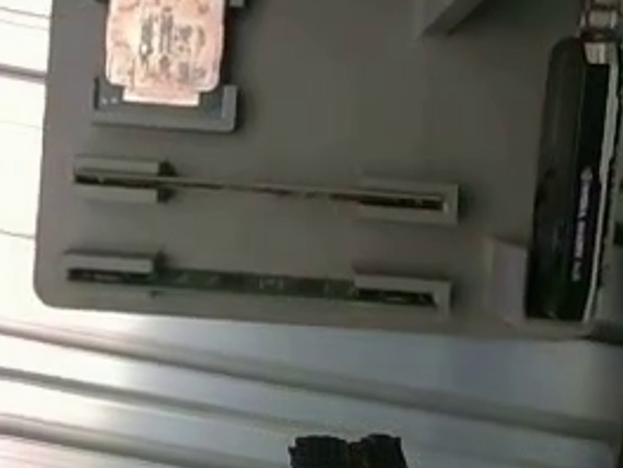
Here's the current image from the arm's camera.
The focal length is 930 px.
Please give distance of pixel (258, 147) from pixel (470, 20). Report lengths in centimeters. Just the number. 9.6
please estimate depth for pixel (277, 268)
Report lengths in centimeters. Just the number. 36.1
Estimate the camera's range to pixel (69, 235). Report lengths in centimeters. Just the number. 36.1
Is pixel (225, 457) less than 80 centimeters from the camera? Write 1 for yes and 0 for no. 1
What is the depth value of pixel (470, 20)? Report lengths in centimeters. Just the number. 35.7
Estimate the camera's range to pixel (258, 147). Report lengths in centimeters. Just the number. 35.8
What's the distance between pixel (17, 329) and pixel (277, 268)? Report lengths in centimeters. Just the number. 10.8
